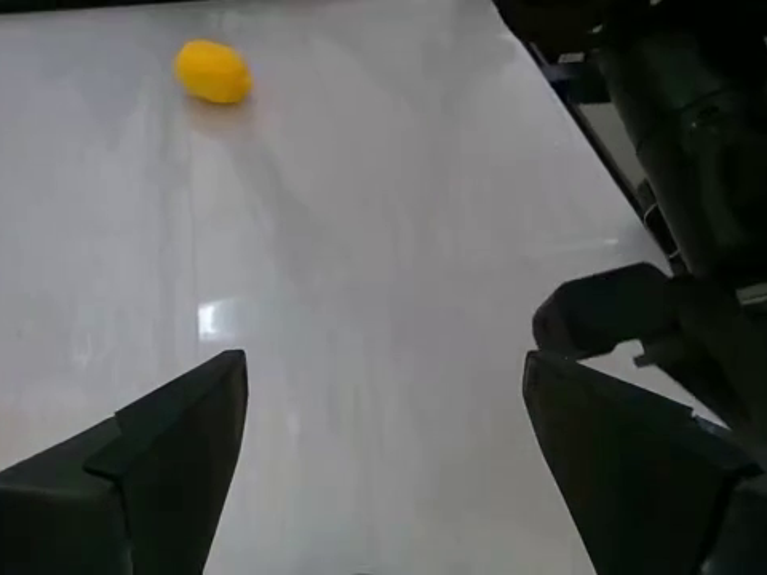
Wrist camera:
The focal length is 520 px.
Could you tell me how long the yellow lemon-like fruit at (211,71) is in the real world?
7.0 centimeters
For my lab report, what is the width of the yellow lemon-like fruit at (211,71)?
5.0 centimeters
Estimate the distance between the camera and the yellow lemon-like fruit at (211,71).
45.2 centimeters
